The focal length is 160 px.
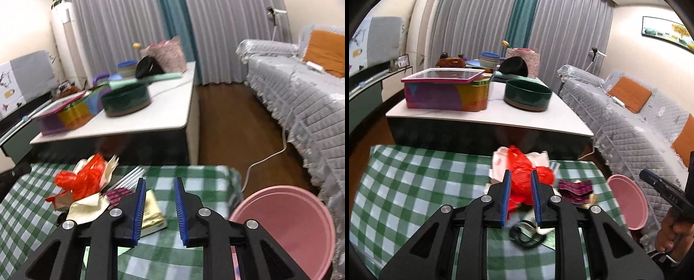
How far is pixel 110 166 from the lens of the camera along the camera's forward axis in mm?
302

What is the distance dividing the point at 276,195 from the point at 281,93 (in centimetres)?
72.4

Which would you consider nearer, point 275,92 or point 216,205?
point 216,205

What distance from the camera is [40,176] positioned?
15.49 inches

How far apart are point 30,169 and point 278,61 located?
1470mm

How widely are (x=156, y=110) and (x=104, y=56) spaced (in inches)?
83.35

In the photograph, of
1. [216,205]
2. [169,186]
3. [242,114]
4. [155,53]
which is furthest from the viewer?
[242,114]

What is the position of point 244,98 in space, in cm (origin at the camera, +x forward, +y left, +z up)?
(145.4, -74.0, 42.6)

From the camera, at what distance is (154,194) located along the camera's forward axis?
0.288 meters

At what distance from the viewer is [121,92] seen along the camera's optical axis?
0.460 metres

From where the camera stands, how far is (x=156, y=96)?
0.488 metres

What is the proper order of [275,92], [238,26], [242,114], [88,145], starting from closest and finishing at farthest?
1. [88,145]
2. [275,92]
3. [242,114]
4. [238,26]

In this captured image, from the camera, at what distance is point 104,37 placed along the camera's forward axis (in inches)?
68.41

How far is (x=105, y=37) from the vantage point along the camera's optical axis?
5.719ft

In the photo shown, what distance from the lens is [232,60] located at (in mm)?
1753

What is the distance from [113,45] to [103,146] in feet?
6.866

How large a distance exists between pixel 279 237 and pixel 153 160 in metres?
0.421

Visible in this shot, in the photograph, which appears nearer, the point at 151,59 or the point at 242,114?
the point at 151,59

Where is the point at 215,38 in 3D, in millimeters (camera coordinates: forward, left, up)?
(1643, -566, 1271)

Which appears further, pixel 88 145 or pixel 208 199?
pixel 88 145

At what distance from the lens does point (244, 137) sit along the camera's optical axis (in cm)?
91.9

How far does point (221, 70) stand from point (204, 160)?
1.551 m

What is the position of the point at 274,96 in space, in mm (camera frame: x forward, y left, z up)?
(838, -660, 280)
